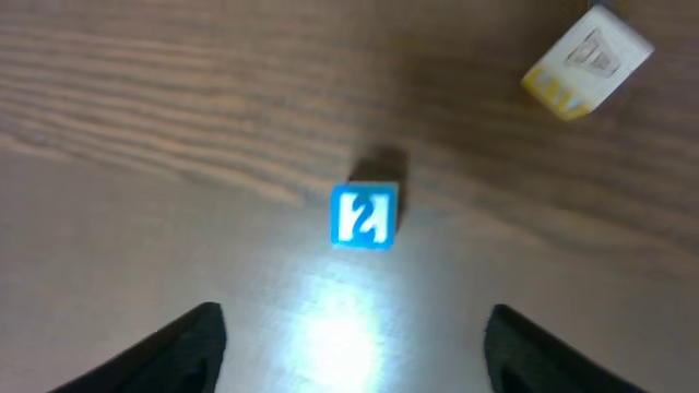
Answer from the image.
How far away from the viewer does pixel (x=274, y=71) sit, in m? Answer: 0.199 m
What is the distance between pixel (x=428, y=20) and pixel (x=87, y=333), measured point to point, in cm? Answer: 29.0 cm
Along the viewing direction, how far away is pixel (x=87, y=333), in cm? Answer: 23.6 cm
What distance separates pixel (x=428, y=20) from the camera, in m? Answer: 0.182 m
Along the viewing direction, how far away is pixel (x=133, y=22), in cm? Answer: 21.1 cm
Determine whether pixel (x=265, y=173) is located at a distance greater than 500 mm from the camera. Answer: no
